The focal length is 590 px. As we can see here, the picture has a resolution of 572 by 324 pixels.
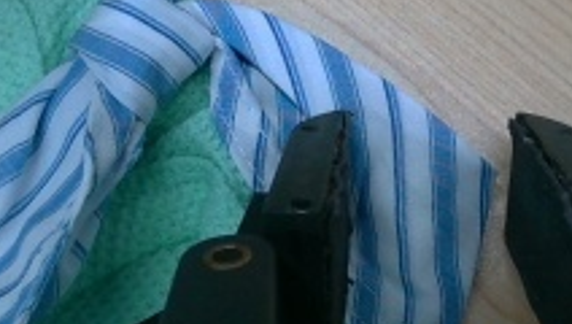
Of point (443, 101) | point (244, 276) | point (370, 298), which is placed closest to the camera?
point (244, 276)

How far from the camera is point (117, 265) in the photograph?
101mm

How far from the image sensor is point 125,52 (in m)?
0.095

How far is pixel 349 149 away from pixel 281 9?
4.8cm

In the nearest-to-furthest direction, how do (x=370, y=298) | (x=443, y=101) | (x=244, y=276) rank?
1. (x=244, y=276)
2. (x=370, y=298)
3. (x=443, y=101)

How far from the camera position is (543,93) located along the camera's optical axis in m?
0.109

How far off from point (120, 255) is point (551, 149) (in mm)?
69

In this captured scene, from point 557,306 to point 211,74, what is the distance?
0.064 meters

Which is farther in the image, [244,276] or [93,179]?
[93,179]

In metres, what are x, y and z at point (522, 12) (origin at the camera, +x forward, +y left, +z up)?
(0.113, -0.048, 0.031)

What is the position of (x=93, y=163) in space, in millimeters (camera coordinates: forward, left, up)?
(92, 28, 0)

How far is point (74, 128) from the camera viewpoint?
0.094 metres

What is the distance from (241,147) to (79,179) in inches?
0.93

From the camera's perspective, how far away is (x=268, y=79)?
9.4 centimetres

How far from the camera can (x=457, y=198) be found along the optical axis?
8.9 cm

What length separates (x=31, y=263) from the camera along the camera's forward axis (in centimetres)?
9.1

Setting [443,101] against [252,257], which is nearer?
[252,257]

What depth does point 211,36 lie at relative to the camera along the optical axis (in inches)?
3.86

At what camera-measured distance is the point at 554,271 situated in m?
0.073

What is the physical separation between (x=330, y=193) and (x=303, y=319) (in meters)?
0.016

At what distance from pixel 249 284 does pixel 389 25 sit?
7.4cm

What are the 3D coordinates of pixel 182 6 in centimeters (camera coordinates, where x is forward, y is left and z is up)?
(9.9, 1.7, 2.6)
